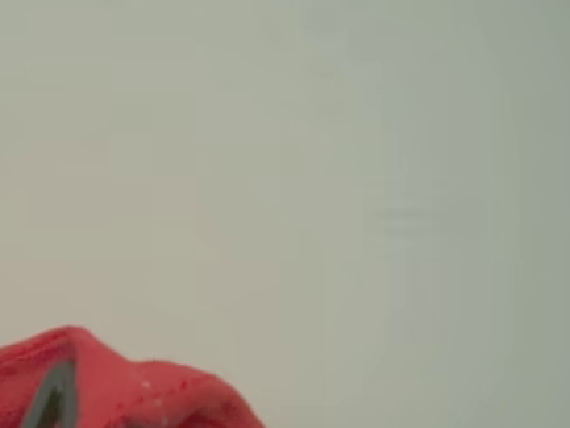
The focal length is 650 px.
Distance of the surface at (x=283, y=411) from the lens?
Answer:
Its depth is about 26.2cm.
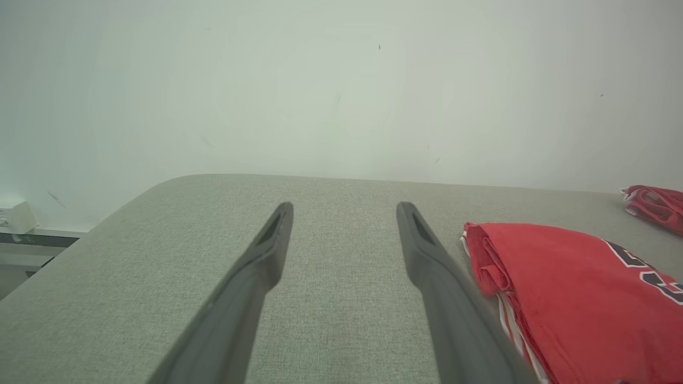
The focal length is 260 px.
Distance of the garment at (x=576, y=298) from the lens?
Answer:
Its depth is about 21.4cm.
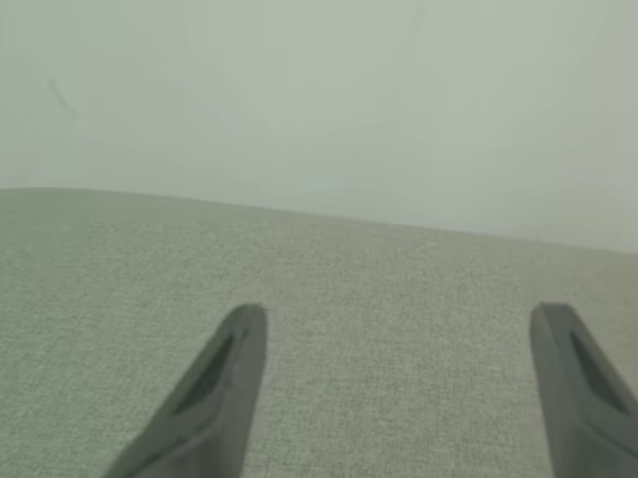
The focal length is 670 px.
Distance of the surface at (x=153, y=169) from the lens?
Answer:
Its depth is about 67.3cm.
